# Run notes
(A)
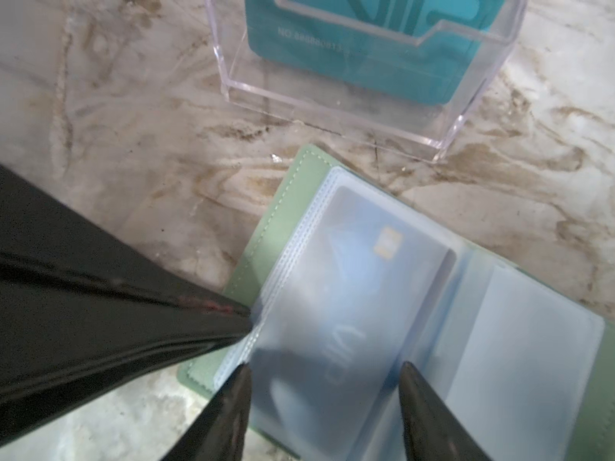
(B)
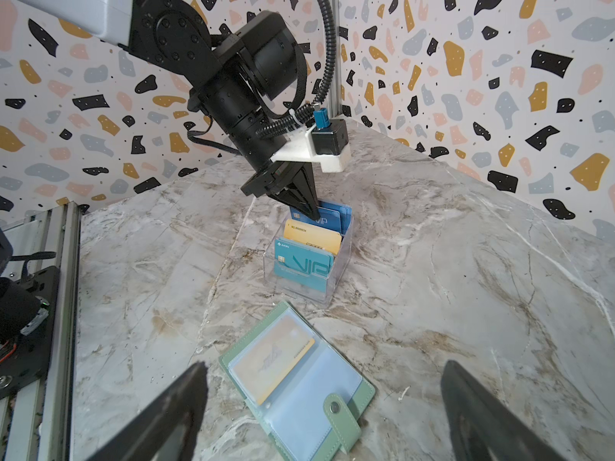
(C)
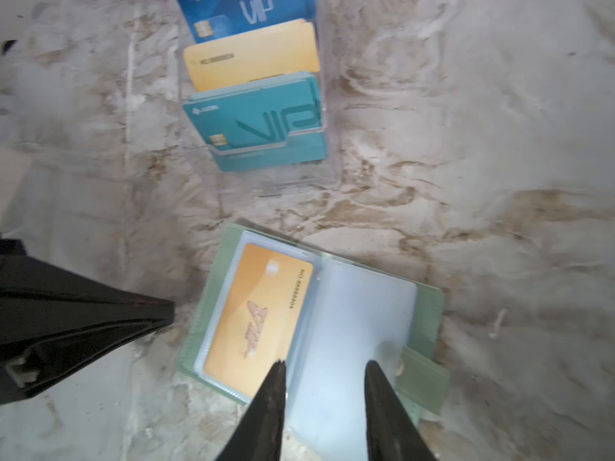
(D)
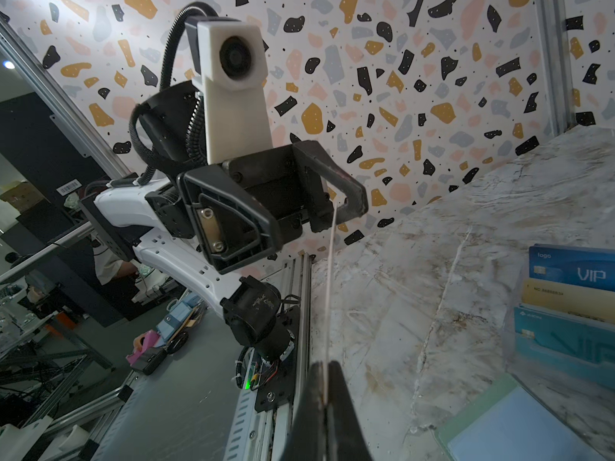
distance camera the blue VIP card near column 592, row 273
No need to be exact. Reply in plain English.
I'd estimate 25 centimeters.
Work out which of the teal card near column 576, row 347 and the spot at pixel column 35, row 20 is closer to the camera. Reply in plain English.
I'd say the teal card near column 576, row 347.
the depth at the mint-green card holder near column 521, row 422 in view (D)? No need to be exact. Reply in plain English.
23 centimeters from the camera.
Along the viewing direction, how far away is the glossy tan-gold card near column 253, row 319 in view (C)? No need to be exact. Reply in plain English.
It's roughly 18 centimeters from the lens.
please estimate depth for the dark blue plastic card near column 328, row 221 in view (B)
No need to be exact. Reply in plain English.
Depth: 39 centimeters.
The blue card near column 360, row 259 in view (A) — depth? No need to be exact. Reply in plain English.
The blue card near column 360, row 259 in view (A) sits about 10 centimeters away.
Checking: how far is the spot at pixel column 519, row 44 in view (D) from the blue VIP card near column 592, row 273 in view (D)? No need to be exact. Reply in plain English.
They're about 55 centimeters apart.
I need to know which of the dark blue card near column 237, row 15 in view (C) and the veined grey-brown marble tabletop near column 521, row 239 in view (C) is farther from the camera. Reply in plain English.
My answer is the dark blue card.
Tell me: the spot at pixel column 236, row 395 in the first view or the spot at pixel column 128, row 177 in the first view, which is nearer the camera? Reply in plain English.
It's the spot at pixel column 236, row 395 in the first view.
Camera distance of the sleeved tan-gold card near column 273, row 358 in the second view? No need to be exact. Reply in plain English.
31 centimeters or so.
